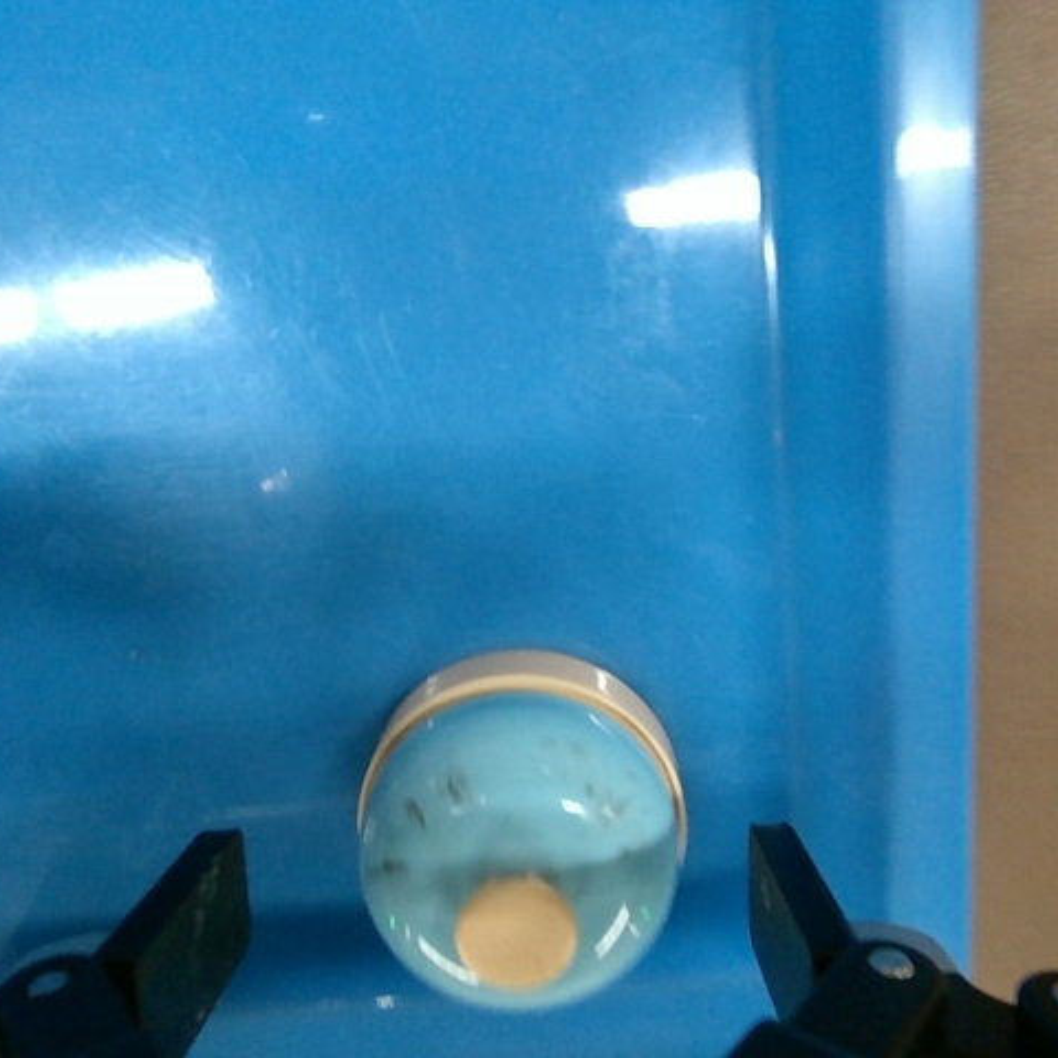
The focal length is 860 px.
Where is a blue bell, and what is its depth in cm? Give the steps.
Pixel: (521, 803)
Endpoints: (523, 651), (523, 1010)
Size in pixels = 1010 − 651 = 359 px
Real size ≈ 6.2 cm
Distance = focal length × real size ÷ size in pixels = 860 × 6.2 ÷ 359 = 14.9 cm
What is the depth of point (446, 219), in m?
0.154
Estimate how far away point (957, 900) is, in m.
0.150
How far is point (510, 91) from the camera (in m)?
0.150
